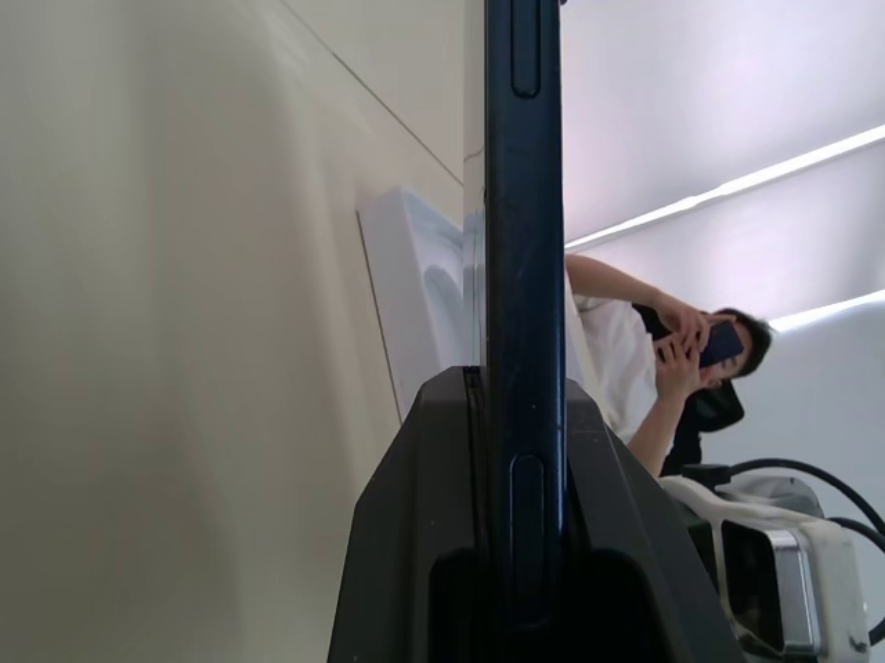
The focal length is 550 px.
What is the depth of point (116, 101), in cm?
15.6
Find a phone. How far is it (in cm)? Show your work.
Pixel: (723, 346)
Edge pixels: (710, 327), (723, 359)
Apparent span = sqrt((723 - 710)**2 + (359 - 327)**2) = 35 px
Real span ~ 6.4 cm
Distance = focal length * real span / apparent span = 550 * 6.4 / 35 = 100.6 cm
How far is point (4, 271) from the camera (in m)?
0.113
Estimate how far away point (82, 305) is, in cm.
12.6
